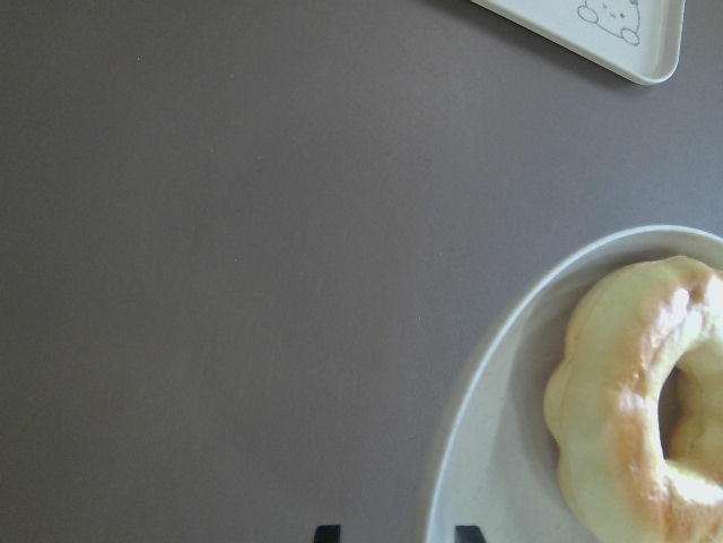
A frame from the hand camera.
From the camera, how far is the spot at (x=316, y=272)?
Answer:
30.0cm
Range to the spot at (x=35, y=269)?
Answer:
25.4cm
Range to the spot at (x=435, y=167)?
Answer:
33.3cm
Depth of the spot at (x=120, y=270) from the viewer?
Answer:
26.7cm
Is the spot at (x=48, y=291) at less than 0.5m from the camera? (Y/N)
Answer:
Y
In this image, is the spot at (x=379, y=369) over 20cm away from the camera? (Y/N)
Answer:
Y
